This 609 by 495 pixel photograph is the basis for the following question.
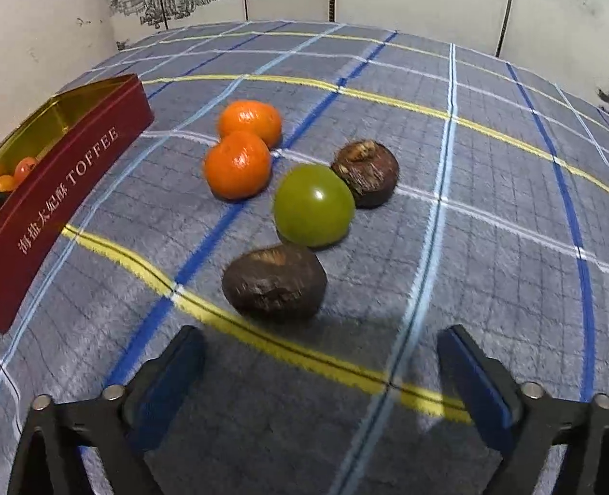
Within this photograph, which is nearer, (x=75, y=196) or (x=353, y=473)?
(x=353, y=473)

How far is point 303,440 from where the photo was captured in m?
0.091

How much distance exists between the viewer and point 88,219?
162 mm

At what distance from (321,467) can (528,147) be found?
270 millimetres

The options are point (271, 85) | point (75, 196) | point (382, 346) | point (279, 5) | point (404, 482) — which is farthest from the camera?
point (279, 5)

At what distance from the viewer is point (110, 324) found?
113 mm

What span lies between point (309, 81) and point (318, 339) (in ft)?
0.802

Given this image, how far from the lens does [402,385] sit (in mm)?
101

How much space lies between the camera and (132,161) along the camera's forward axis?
0.647 ft

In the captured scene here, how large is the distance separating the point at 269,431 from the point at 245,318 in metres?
0.048

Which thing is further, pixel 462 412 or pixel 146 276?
pixel 146 276

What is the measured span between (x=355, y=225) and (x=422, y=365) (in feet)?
0.246

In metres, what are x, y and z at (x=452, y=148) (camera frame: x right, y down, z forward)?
(0.106, -0.071, 0.186)

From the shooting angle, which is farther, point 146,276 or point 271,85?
point 271,85

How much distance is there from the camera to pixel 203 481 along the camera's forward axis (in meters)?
0.081

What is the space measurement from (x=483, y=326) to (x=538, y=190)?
12.6 centimetres

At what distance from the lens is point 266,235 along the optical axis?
146 mm

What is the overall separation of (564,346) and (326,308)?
123 mm

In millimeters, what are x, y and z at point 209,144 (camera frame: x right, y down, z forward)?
(-69, -74, 198)

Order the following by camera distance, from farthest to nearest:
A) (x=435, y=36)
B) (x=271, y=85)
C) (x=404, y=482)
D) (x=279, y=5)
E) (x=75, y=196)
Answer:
(x=279, y=5) → (x=435, y=36) → (x=271, y=85) → (x=75, y=196) → (x=404, y=482)

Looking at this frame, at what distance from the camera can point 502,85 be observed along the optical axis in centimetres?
27.6

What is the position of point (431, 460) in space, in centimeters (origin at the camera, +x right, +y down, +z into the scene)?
(4.5, 7.9, 8.1)

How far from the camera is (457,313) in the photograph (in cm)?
11.6
